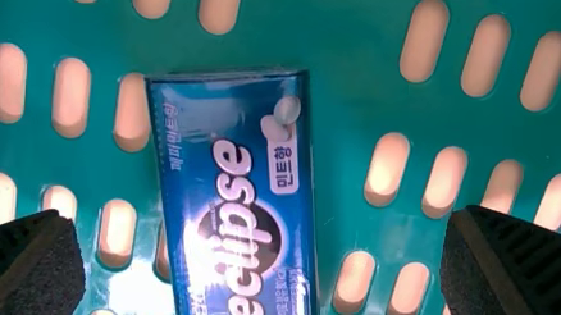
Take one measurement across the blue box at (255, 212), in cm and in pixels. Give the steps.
True span ≈ 3.7 cm
Edges: (164, 217), (312, 210)
Apparent span = sqrt((312 - 164)^2 + (217 - 210)^2) = 148 px
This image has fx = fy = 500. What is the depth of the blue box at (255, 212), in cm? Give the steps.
Distance from the camera = focal length * true span / apparent span = 500 * 3.7 / 148 = 12.5 cm
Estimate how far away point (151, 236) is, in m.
0.150
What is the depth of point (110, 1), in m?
0.132
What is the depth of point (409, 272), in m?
0.155
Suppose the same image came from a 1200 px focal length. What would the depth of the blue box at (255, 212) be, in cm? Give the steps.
Distance from the camera = focal length * true span / apparent span = 1200 * 3.7 / 148 = 30.0 cm
